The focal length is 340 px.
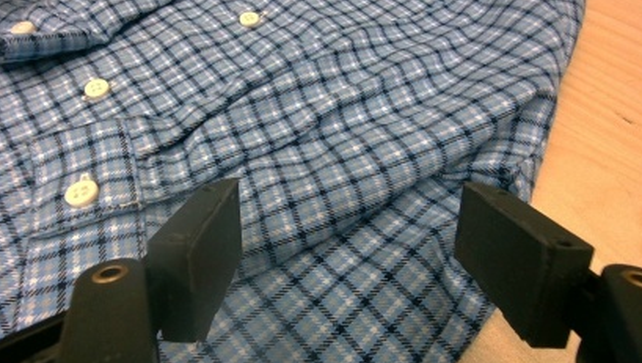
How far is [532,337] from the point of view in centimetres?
6.5

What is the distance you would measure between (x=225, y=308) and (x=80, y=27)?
157mm

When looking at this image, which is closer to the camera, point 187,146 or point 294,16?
point 187,146

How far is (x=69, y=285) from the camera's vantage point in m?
0.102

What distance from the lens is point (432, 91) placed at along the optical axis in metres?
0.146

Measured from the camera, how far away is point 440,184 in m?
0.129

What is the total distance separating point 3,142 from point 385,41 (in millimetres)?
173

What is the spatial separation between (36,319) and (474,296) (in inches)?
5.05

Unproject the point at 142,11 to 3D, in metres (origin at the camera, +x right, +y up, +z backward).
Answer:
(-0.095, 0.090, -0.178)

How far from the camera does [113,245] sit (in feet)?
0.359

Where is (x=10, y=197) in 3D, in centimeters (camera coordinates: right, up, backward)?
(-11.7, -0.6, -12.6)

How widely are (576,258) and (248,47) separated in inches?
6.14

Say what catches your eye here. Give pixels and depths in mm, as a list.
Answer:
- shirt [300, 132]: 137 mm

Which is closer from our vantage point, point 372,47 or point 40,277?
point 40,277

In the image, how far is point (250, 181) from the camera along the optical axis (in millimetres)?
125

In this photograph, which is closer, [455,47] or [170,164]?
[170,164]

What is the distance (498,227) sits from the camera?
0.074 metres

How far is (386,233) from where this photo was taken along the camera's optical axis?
119 millimetres
